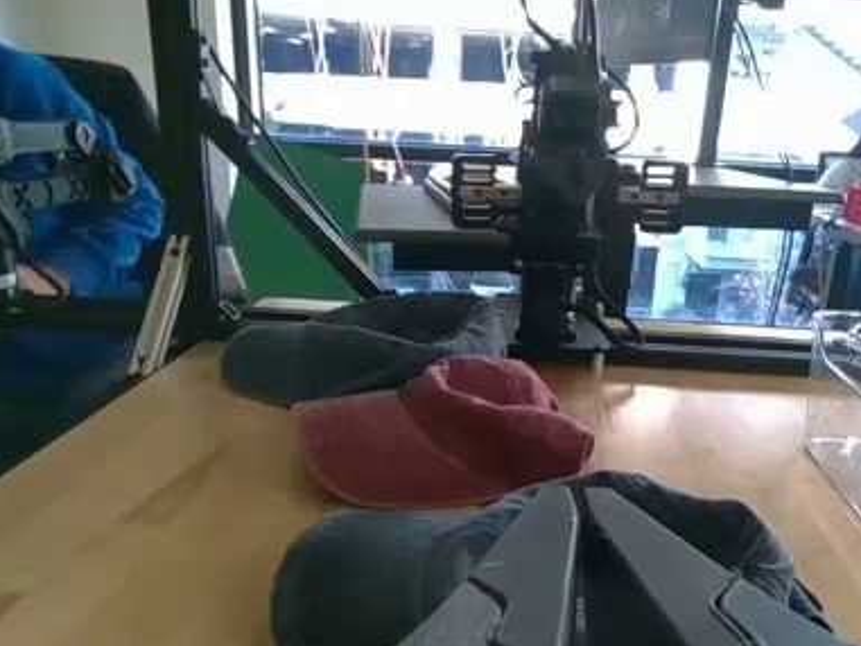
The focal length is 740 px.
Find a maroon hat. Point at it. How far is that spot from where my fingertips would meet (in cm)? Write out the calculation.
Where the fingertips would meet: pixel (587, 517), depth ≈ 10.9 cm
Maroon hat: pixel (462, 437), depth ≈ 48.2 cm
Forward = object depth - fingertip depth = 48.2 - 10.9 = 37.3 cm
Right of the fingertips ≈ -4.6 cm
Down from the fingertips ≈ 1.1 cm
Total distance = √(forward² + right² + down²) = √(37.3² + (-4.6)² + 1.1²) = 37.6 cm
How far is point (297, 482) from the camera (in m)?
0.502
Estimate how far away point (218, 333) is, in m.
0.801
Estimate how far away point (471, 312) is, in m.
0.676
